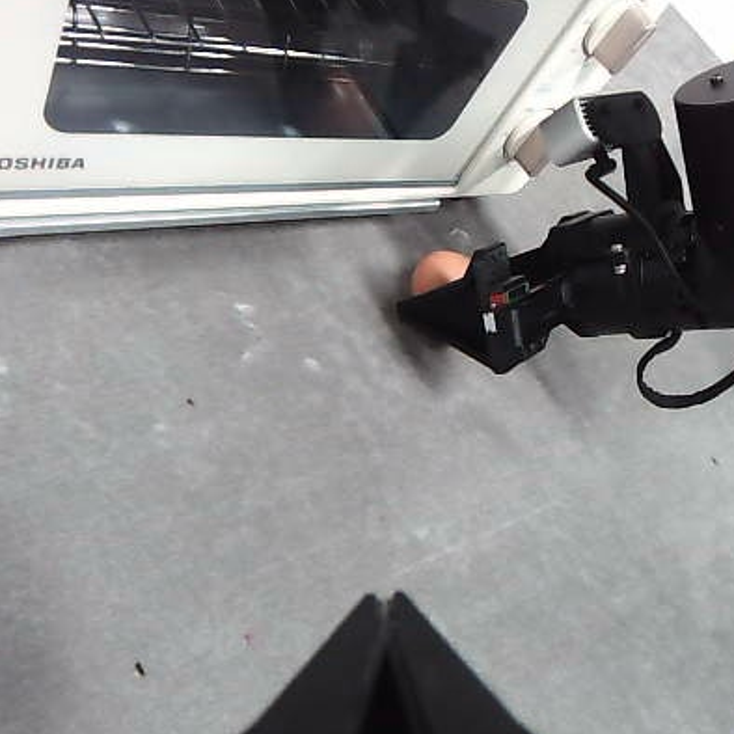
> How far are the pincers' tips from the oven at (243,77)?
30.5 cm
> What's the left-right separation from the fingertips to the egg at (436,272)?
right: 2.7 cm
> gripper pushed 24 cm where it points... still short of the egg at (436,272)?
yes
